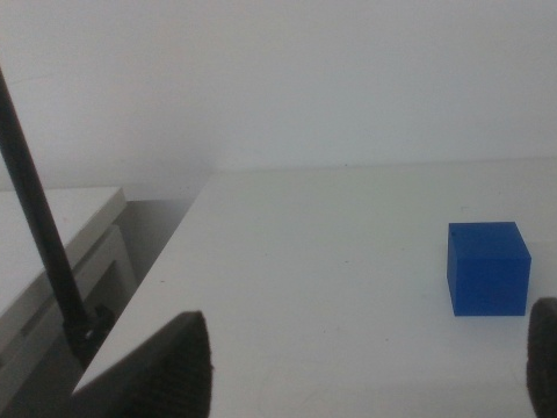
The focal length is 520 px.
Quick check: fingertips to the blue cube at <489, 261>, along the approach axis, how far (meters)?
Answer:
About 0.226 meters.
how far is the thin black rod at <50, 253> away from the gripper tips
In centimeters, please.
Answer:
About 41.1 centimeters.
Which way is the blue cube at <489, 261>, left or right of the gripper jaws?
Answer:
Right.
